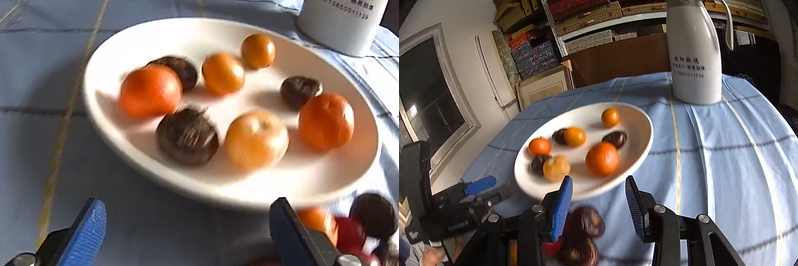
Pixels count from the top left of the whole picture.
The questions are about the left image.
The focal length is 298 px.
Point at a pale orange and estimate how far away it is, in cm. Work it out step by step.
Location: (257, 138)
Opposite edges: (246, 112), (264, 168)
Size in pixels = sqrt((264 - 246)^2 + (168 - 112)^2) = 59 px
Physical size ≈ 3.9 cm
Distance from the camera = focal length * physical size / size in pixels = 298 * 3.9 / 59 = 19.7 cm
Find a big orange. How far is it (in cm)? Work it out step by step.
Location: (149, 91)
Opposite edges: (116, 103), (179, 82)
Size in pixels = sqrt((179 - 116)^2 + (103 - 82)^2) = 66 px
Physical size ≈ 4.7 cm
Distance from the camera = focal length * physical size / size in pixels = 298 * 4.7 / 66 = 21.2 cm
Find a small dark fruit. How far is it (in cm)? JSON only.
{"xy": [300, 91], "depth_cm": 25.7}
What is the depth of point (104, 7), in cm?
41.7
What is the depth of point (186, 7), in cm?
45.5
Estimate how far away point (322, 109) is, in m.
0.21
